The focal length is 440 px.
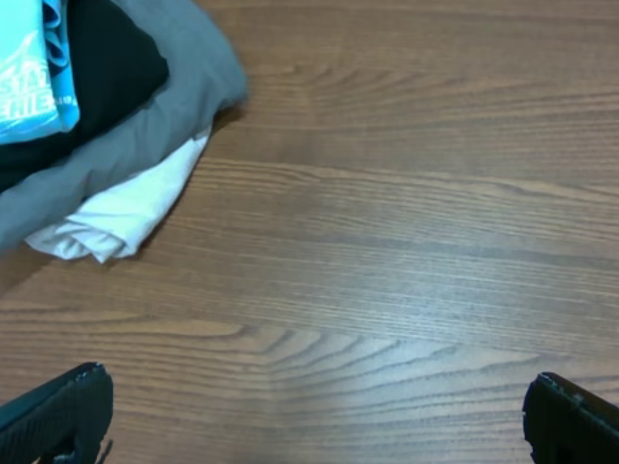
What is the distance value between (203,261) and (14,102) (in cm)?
18.7

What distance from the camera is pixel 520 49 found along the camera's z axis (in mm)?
470

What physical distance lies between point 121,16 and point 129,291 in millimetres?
235

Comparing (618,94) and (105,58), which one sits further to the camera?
(618,94)

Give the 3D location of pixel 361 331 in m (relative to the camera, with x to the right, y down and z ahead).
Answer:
(0.045, 0.086, 0.374)

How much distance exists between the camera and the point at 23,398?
0.247 feet

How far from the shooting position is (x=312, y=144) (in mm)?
441

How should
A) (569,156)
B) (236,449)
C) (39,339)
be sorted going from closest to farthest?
(236,449)
(39,339)
(569,156)

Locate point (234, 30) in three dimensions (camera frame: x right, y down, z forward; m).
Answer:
(-0.085, -0.230, 0.501)

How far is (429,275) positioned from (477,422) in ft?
0.41

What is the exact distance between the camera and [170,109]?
0.39 metres

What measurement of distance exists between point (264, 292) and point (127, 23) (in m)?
0.25

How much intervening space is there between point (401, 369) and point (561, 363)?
0.439ft

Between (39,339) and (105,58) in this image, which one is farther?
(39,339)

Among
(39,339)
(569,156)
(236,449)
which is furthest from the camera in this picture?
(569,156)

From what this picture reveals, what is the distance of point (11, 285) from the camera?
0.41 meters

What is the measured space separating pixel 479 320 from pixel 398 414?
0.10 m

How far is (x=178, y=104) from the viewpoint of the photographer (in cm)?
39.2

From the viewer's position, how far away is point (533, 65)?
0.46m

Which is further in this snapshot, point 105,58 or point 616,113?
point 616,113

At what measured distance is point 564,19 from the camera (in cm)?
48.1

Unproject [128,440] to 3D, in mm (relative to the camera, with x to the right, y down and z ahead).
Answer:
(-146, 169, 354)

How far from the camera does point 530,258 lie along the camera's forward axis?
388 mm
